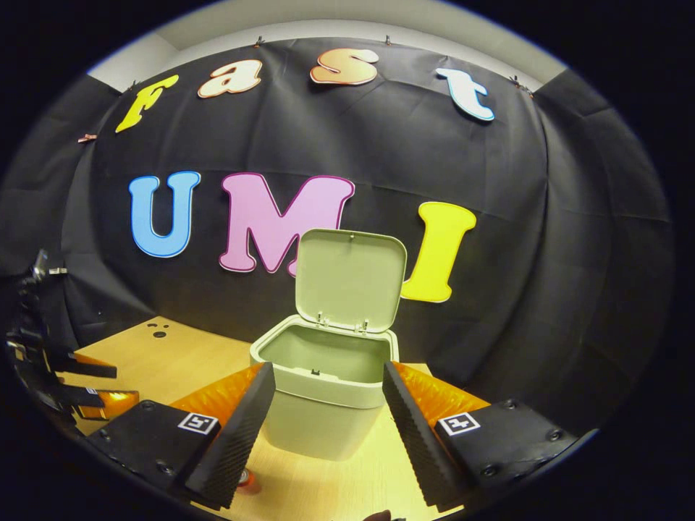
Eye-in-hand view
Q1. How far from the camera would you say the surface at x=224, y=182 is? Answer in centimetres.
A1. 52.4

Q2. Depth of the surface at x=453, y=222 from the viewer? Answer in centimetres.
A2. 54.0

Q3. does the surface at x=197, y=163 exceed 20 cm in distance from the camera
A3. yes

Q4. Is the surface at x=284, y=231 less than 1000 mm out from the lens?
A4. yes

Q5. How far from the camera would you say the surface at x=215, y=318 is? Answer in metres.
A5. 0.659

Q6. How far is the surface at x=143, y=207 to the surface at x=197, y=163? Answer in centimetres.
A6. 25.0

